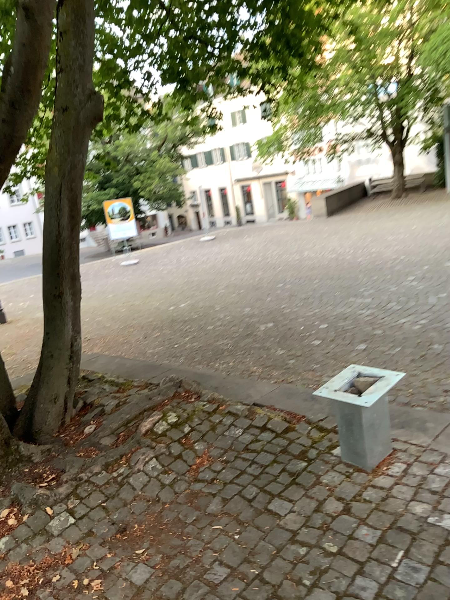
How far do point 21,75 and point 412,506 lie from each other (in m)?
2.40

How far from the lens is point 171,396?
135 inches

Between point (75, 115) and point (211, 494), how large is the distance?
2.35 meters

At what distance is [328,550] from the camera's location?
1970mm

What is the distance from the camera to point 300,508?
7.29 ft

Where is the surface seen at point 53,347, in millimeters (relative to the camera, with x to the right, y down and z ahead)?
(-1133, 320, 3291)

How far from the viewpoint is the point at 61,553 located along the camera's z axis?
223cm

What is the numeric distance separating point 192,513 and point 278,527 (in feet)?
1.42

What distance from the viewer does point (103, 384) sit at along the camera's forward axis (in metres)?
3.85

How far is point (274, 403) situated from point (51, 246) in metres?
1.77

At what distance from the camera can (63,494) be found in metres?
2.56

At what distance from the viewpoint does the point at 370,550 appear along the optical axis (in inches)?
76.2

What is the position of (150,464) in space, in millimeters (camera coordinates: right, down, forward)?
(-414, 905, 2725)

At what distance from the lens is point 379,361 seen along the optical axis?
4270mm

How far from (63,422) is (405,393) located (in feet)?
7.76

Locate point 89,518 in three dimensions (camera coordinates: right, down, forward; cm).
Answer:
(-66, 106, 240)

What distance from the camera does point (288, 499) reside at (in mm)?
2291

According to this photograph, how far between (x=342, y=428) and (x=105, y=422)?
155 centimetres
